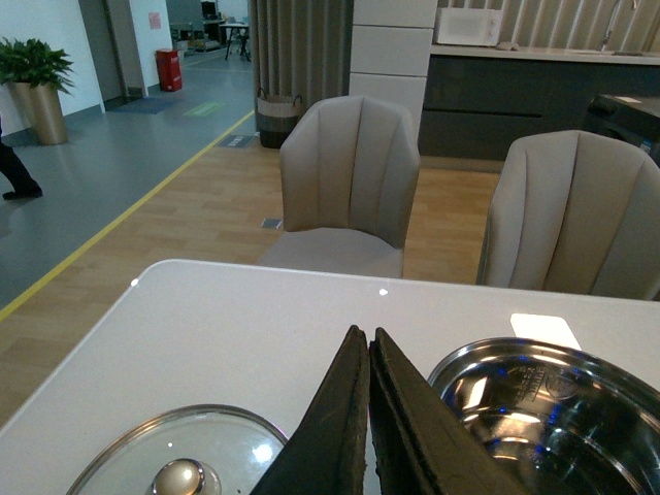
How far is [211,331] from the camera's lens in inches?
24.61

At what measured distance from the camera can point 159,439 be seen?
455 millimetres

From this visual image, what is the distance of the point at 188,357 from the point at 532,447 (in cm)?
43.8

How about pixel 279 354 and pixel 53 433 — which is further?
pixel 279 354

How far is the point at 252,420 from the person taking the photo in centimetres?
47.3

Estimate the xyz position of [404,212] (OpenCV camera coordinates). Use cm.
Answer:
(24.3, -12.9, 132.4)

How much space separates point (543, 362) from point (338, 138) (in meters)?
1.015

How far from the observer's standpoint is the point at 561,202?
1.003 metres

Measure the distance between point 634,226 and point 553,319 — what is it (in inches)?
18.08

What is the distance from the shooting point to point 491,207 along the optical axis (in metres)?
1.026

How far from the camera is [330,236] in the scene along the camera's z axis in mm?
1444

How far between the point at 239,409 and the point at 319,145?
3.218 ft

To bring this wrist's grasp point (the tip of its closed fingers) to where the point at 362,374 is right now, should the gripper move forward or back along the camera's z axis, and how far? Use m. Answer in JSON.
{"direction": "back", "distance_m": 0.021}

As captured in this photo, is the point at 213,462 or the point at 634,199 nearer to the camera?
the point at 213,462

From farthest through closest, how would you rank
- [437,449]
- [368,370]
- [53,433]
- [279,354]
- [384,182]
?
1. [384,182]
2. [279,354]
3. [53,433]
4. [368,370]
5. [437,449]

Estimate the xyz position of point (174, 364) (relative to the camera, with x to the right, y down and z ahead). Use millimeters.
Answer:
(-213, 154, 566)

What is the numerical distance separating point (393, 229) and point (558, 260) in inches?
19.61

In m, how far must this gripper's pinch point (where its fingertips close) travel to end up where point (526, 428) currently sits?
0.380

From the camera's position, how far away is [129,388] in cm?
52.7

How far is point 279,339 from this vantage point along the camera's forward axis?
613mm

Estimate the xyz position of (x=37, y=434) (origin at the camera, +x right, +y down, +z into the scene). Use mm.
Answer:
(-333, 207, 465)

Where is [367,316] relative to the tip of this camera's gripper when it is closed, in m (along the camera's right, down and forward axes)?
(0.053, 0.080, 0.564)

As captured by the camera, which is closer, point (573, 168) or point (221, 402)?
point (221, 402)

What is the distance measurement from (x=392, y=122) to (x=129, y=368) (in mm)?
974

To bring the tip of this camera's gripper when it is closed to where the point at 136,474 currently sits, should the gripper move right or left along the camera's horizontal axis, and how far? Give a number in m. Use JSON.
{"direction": "left", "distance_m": 0.207}

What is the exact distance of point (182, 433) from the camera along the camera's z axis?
1.521 ft

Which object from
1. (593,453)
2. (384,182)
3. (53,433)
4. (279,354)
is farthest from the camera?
(384,182)
